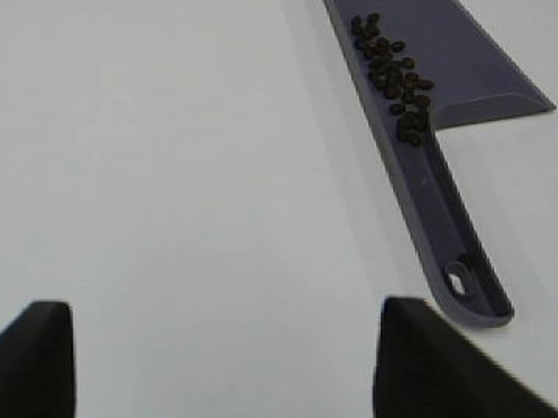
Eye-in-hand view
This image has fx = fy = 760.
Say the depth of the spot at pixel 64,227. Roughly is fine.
Close to 44 cm.
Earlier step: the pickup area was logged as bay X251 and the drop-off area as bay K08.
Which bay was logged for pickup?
Bay X251
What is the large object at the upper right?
A dark grey dustpan
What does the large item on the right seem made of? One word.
Plastic
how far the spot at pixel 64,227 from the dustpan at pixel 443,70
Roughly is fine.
Roughly 27 cm in a straight line.
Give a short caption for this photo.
Dark beans lie on a grey dustpan on a white surface.
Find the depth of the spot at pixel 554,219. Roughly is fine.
The camera is 45 cm from the spot at pixel 554,219.
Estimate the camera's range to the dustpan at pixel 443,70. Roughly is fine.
Depth: 52 cm.
